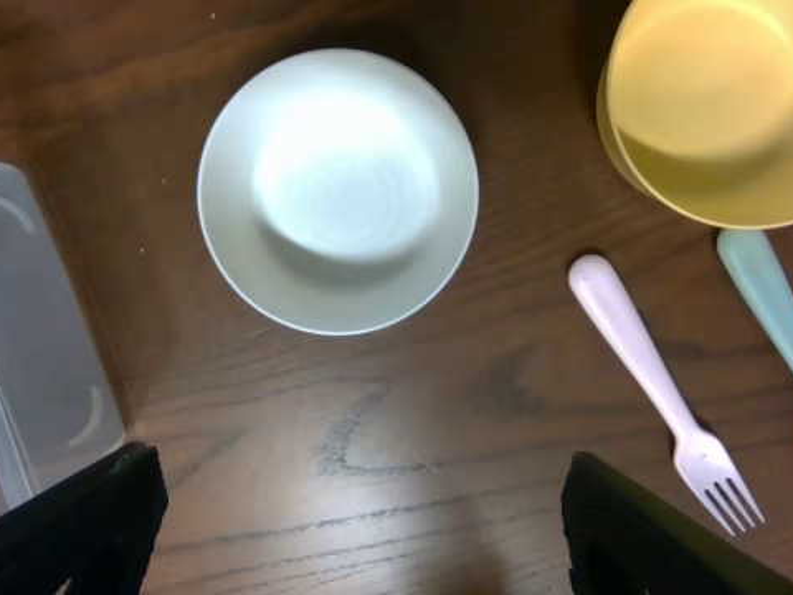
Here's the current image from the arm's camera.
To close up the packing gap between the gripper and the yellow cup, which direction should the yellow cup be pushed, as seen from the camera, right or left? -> left
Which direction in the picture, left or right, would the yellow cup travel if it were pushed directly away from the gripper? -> right
